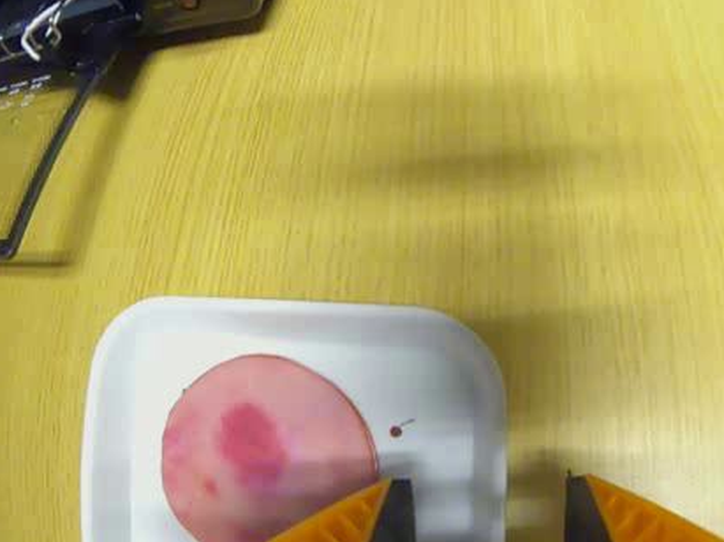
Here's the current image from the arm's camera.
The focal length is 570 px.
camera to the surface at (88, 213) distance pls
Round it. approximately 24 cm
Camera distance of the surface at (229, 155)? Round it. approximately 23 cm
If I'm looking through this camera, how far away is the surface at (374, 83)? Round it. approximately 23 cm
How far apart are the surface at (687, 241) and the surface at (229, 155) in real space, point to point? Round it. approximately 19 cm
How far into the scene is the surface at (687, 241), counting from the camera? Round it. approximately 18 cm
Work out how far the surface at (689, 155) is from the camera's viewpoint. Round it. approximately 19 cm
Can you measure the surface at (214, 215) to the surface at (398, 168)? Round it. approximately 8 cm
